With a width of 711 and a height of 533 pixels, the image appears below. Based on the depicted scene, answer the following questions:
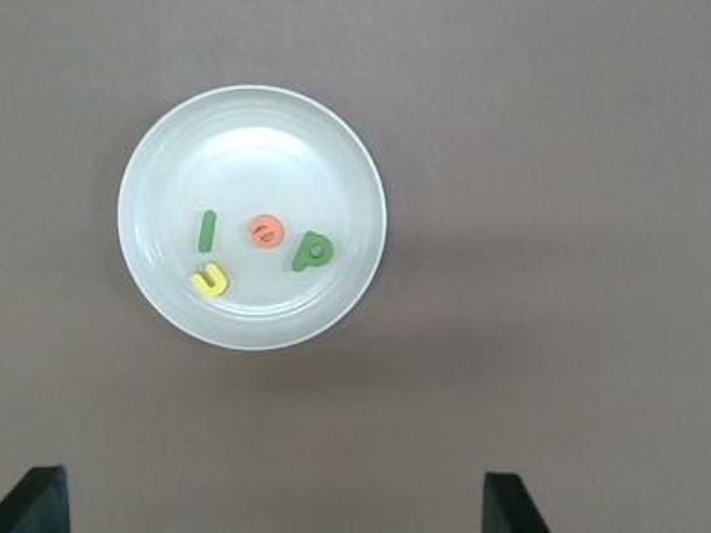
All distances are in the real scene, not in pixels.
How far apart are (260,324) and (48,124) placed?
0.22 metres

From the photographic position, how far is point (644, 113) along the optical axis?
0.54 metres

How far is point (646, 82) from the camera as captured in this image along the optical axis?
532 mm

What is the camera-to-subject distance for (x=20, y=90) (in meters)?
0.51

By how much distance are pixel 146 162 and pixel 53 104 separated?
8.6 centimetres

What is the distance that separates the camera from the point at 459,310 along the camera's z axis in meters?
0.56

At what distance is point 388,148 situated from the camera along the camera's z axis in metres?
0.53

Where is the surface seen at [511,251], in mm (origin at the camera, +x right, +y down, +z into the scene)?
(121, -12, 553)

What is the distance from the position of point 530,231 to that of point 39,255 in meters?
0.38

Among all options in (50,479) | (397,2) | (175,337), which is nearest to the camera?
(50,479)

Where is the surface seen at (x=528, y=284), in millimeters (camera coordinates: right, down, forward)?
(135, 14, 558)

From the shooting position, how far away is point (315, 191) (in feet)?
1.75

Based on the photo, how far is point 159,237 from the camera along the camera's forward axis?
0.53 meters

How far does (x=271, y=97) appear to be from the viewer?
19.98 inches

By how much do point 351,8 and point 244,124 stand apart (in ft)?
0.39

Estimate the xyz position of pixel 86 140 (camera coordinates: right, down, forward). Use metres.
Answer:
(-0.205, -0.096, 0.523)

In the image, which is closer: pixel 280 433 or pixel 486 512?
pixel 486 512

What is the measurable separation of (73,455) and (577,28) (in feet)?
1.70

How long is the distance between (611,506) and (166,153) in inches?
17.97

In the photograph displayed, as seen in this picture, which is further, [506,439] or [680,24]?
[506,439]

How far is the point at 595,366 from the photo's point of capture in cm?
57.2

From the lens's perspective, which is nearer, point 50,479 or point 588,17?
point 50,479

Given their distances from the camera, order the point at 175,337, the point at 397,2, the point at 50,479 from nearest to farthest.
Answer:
the point at 50,479 → the point at 397,2 → the point at 175,337
